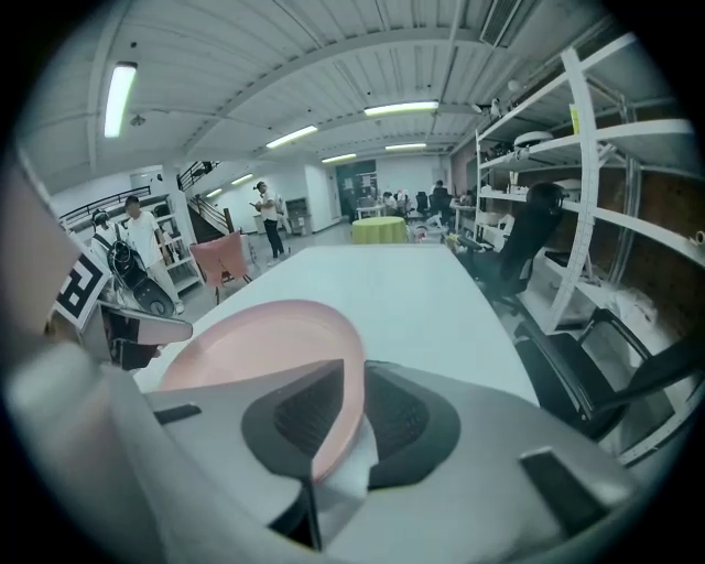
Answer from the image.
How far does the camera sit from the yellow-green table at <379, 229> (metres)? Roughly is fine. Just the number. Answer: 1.6
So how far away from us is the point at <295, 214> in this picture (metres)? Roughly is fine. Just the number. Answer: 5.5
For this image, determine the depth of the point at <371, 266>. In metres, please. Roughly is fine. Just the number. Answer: 0.5
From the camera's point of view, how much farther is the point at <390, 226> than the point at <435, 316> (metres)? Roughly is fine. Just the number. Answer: 1.4
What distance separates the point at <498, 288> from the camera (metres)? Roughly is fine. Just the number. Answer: 1.0
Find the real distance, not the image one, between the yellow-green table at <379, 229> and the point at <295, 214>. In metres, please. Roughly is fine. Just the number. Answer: 4.8
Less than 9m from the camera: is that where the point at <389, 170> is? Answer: Yes
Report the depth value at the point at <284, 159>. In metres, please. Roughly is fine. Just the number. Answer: 4.6
